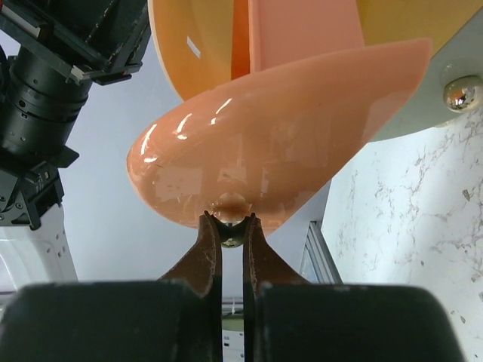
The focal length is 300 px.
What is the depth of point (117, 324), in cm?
3.1
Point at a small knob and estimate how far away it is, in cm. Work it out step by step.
Pixel: (463, 93)
Edges: (463, 77), (463, 112)
Size in pixels = 112 − 77 = 35 px
True size ≈ 2.2 cm
Distance from the camera = focal length × true size ÷ size in pixels = 300 × 2.2 ÷ 35 = 18.9 cm
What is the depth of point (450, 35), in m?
0.149
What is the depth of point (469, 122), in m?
0.253
